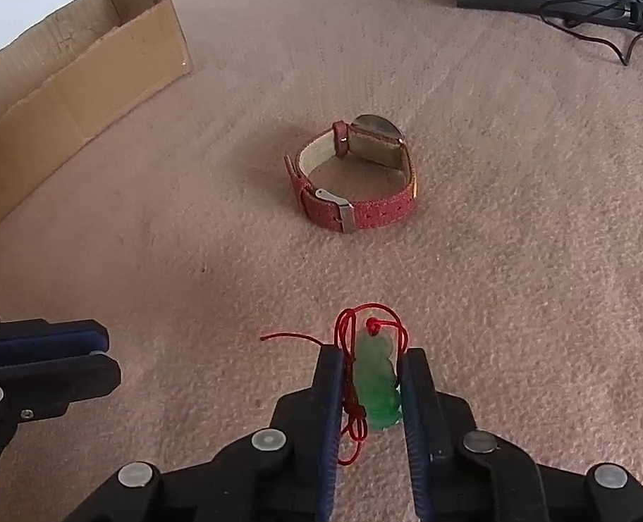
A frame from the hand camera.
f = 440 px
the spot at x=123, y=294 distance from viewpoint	7.5 inches
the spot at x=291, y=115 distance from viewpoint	9.7 inches
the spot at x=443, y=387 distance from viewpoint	5.8 inches
